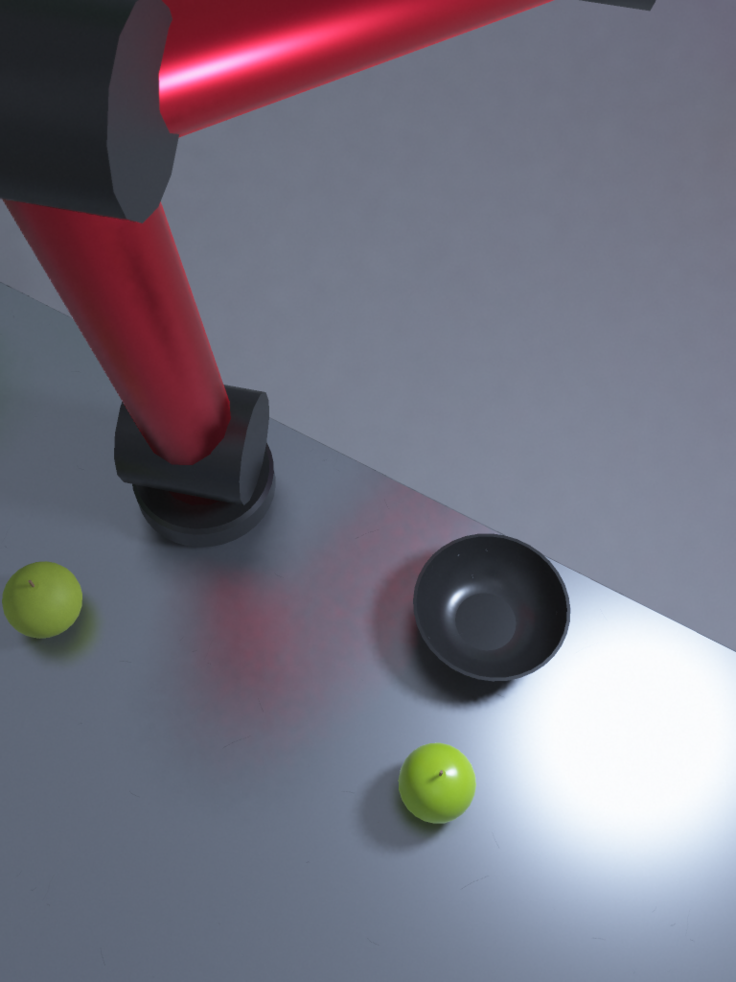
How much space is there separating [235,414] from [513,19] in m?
1.985

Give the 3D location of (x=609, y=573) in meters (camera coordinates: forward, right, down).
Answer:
(1.728, 0.424, 0.145)

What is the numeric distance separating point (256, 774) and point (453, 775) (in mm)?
171

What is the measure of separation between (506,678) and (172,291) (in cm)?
43.0

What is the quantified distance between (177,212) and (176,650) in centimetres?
143.9

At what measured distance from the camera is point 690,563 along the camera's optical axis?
1742mm

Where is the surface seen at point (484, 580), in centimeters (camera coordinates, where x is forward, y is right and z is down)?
(91.8, 10.8, 8.3)

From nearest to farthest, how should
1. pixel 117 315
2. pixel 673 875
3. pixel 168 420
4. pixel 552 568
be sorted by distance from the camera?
1. pixel 117 315
2. pixel 168 420
3. pixel 673 875
4. pixel 552 568

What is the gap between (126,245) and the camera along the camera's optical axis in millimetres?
540

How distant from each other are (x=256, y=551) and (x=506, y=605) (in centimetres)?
23.9

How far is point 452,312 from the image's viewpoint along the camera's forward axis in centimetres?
199.2

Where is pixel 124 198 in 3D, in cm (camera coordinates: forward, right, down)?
(45.7, -11.3, -13.5)

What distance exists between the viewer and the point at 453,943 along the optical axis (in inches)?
30.61

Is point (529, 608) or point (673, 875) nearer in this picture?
point (673, 875)

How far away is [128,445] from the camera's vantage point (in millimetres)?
840

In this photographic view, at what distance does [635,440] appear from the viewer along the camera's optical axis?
1859mm

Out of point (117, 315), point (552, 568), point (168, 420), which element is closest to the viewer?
point (117, 315)

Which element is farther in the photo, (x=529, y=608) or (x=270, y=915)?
(x=529, y=608)

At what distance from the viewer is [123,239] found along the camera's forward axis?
1.752 feet

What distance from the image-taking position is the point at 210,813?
0.819 m

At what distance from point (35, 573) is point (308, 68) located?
500 mm

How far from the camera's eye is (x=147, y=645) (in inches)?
34.89

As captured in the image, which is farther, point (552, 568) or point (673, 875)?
point (552, 568)
